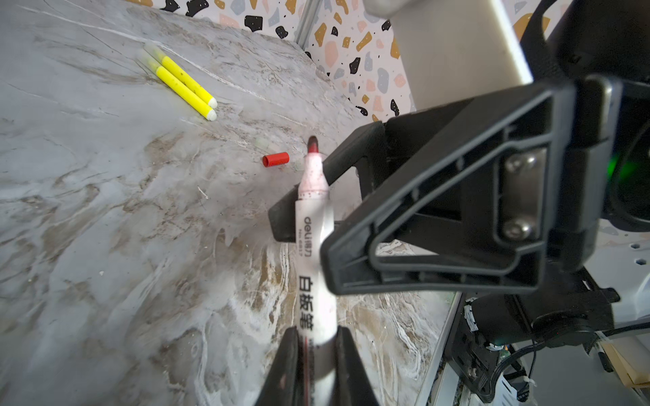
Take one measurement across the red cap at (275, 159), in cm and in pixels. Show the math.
Real size ≈ 4.0 cm
Edges: (262, 162), (289, 156)
Apparent size = √((289 - 262)² + (162 - 156)²) = 28 px
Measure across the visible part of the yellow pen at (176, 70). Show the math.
Real size ≈ 14.1 cm
Edges: (146, 43), (216, 107)
Apparent size = √((216 - 146)² + (107 - 43)²) = 95 px
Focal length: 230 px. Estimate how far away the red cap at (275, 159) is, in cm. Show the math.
Distance = focal length · real size / apparent size = 230 · 4.0 / 28 = 32.9 cm
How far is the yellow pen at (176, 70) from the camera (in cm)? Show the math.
Distance = focal length · real size / apparent size = 230 · 14.1 / 95 = 34.1 cm
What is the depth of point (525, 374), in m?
0.349
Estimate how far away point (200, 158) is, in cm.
28.4
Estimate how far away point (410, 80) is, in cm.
11.7
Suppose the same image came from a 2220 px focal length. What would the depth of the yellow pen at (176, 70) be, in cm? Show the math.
Distance = focal length · real size / apparent size = 2220 · 14.1 / 95 = 329.5 cm
